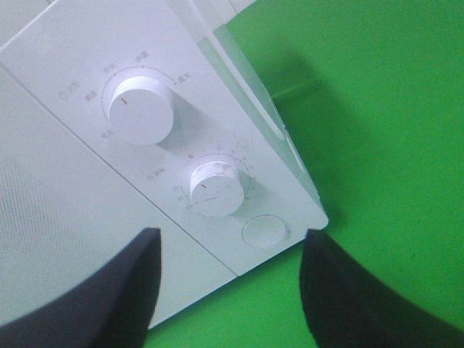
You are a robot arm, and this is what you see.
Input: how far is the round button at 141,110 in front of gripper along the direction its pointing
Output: Roughly 103 millimetres.
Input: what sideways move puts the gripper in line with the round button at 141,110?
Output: Left: 50 millimetres.
